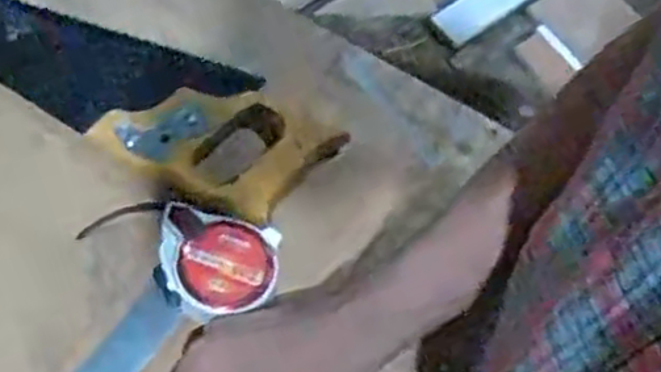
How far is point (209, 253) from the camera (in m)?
0.52
